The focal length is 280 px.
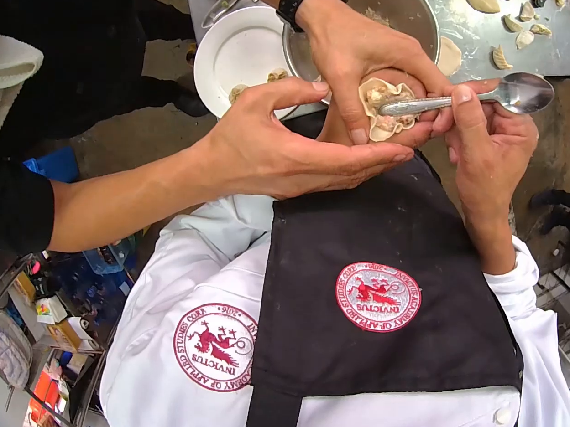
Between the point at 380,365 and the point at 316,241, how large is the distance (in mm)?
106

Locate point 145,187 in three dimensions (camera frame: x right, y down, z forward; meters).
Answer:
(-0.144, -0.023, 0.260)

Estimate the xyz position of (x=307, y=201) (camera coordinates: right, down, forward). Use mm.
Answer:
(20, -10, 254)

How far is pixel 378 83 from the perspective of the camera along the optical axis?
20.2cm

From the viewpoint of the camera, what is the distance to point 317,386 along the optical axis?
0.140m

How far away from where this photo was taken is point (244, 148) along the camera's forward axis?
21.0cm

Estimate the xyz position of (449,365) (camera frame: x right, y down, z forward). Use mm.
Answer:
(92, 95, 129)

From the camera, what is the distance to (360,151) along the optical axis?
0.642 ft

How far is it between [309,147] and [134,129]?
1458 millimetres

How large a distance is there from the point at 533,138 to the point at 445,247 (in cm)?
13.8

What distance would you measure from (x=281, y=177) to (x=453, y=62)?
0.532 meters

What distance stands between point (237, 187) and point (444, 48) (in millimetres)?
536

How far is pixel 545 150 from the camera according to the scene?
4.344 feet

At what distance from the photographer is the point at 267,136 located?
0.197 m

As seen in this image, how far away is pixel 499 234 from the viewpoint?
0.194 metres

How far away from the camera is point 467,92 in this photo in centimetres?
15.7

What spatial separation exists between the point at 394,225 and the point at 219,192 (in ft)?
0.540

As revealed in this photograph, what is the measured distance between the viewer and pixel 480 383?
11.6 cm
